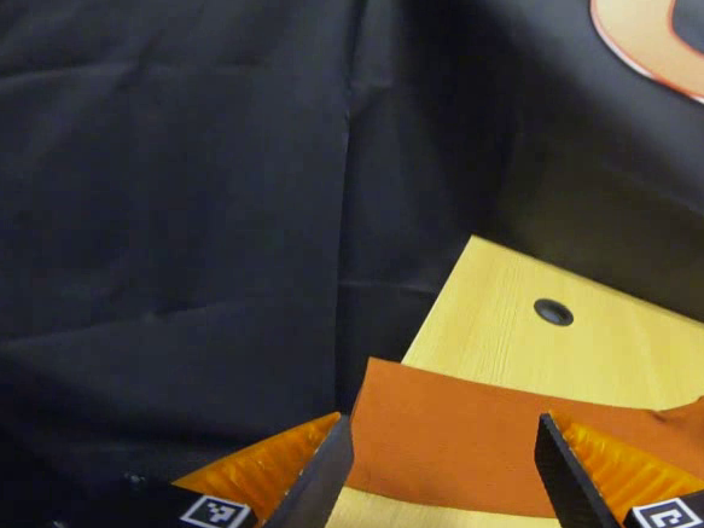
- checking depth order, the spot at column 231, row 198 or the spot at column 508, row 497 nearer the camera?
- The spot at column 508, row 497.
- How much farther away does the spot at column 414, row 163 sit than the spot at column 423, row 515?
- 33.0 centimeters.
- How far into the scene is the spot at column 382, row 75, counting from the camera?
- 46.0 centimeters.
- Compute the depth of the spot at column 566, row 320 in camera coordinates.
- 40.6 centimeters.
